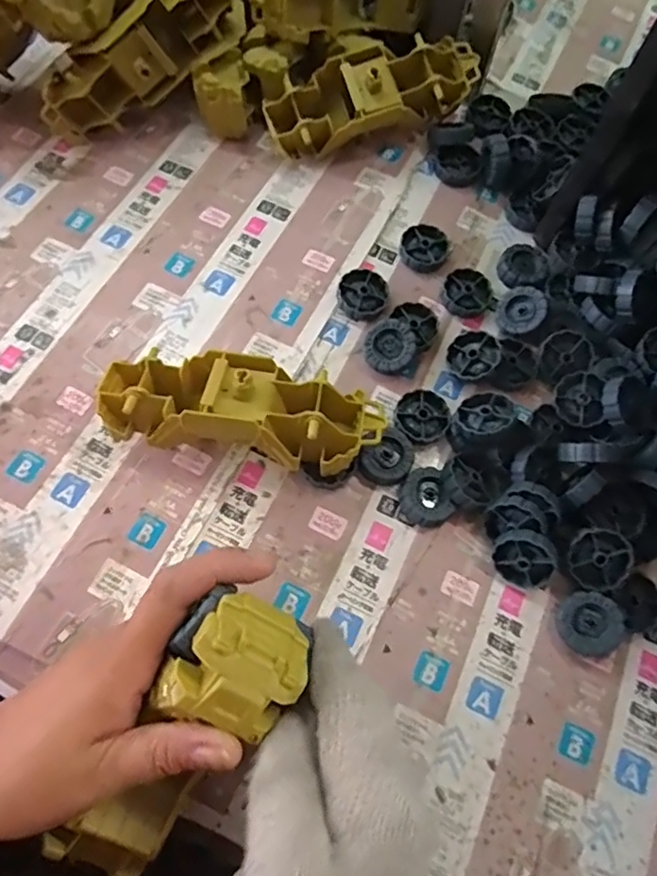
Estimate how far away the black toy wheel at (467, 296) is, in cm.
45.5
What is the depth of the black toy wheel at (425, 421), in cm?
41.6
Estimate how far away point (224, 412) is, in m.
0.355
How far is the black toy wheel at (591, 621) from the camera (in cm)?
36.8
